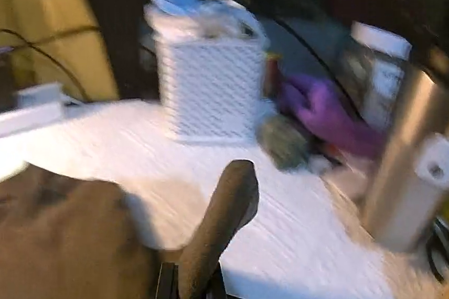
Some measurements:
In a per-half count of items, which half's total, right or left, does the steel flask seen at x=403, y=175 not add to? Left.
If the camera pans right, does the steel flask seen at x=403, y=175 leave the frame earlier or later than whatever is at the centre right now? Later.
